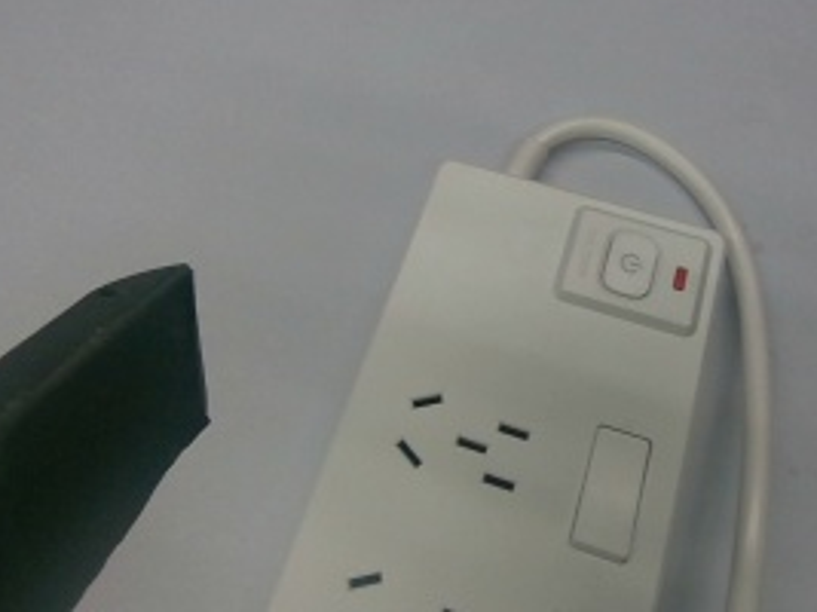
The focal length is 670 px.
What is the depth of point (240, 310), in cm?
20.8
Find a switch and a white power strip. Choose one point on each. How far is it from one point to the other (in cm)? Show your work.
Switch: at (622, 451), depth ≈ 16.4 cm
White power strip: at (497, 497), depth ≈ 16.1 cm
Gap across the image ≈ 3.3 cm
Depth gap = 16.4 − 16.1 = 0.3 cm
Straight-line distance = √(gap across the image² + depth gap²) = √(3.3² + 0.3²) = 3.3 cm
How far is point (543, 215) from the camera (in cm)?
19.0
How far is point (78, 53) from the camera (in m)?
0.251
